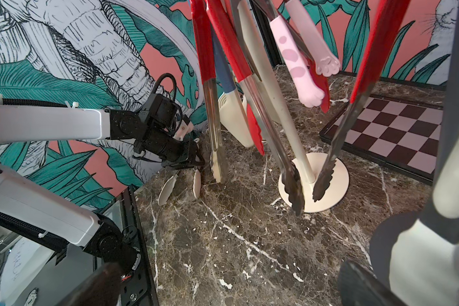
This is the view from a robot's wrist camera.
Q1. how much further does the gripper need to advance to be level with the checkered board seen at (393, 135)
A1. ~0.314 m

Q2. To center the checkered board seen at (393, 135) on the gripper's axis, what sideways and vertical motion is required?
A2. right 0.312 m; down 0.074 m

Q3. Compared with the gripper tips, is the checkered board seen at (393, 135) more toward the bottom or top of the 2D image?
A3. top

